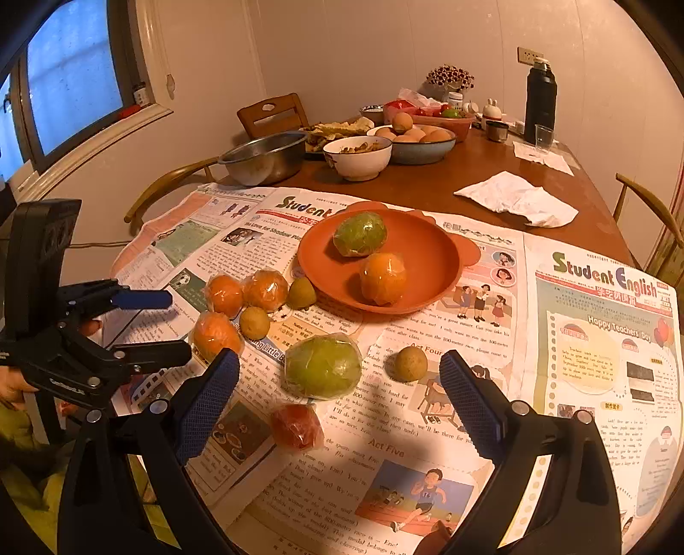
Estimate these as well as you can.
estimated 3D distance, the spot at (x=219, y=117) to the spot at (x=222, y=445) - 1.373 metres.
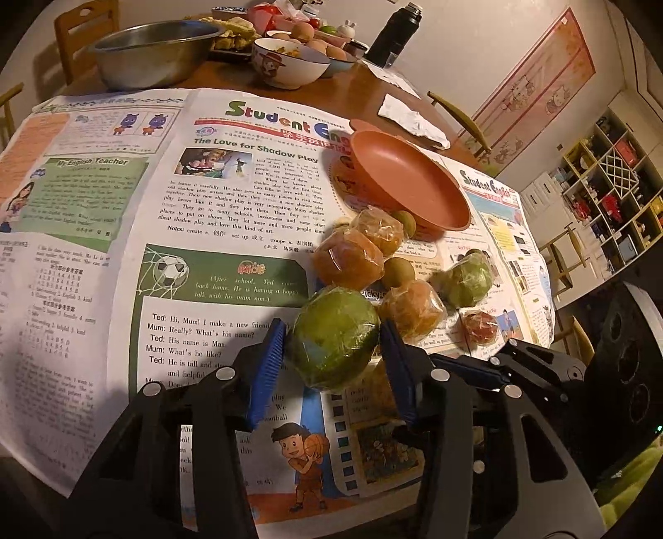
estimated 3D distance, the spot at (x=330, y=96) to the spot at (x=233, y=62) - 0.178 metres.
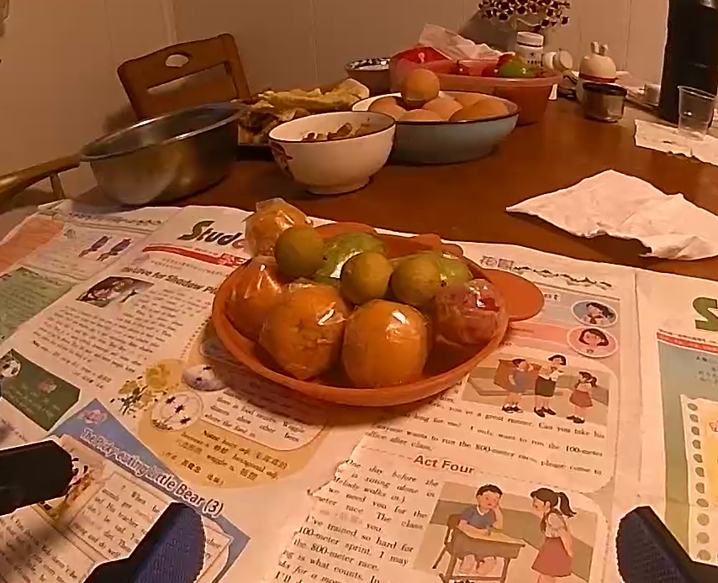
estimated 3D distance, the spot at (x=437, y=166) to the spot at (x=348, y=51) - 0.913 metres.
